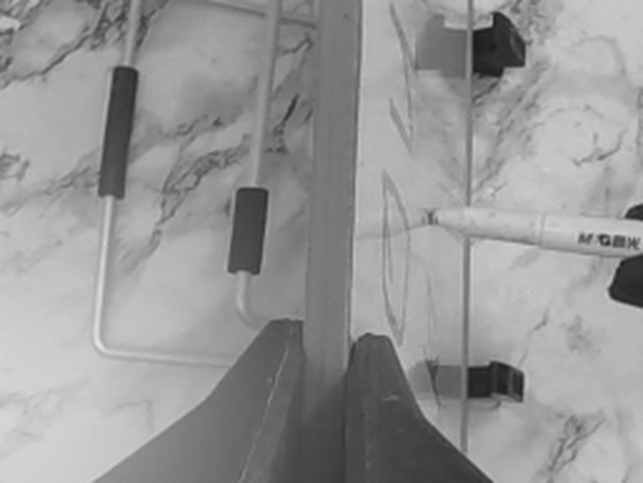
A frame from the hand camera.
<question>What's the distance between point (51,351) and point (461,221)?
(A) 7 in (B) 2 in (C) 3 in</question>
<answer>(A) 7 in</answer>
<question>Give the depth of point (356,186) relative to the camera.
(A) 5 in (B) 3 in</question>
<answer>(A) 5 in</answer>
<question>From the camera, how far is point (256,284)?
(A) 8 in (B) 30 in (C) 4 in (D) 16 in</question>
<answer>(D) 16 in</answer>
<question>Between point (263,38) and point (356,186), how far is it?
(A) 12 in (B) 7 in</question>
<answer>(A) 12 in</answer>
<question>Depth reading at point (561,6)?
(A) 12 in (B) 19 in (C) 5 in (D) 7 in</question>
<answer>(B) 19 in</answer>
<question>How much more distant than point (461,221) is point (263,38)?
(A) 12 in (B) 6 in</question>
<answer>(B) 6 in</answer>
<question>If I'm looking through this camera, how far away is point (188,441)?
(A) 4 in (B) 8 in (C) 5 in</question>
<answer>(A) 4 in</answer>
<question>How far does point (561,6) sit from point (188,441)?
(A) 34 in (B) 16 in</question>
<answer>(B) 16 in</answer>
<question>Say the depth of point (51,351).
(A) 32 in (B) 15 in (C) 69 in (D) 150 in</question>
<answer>(B) 15 in</answer>
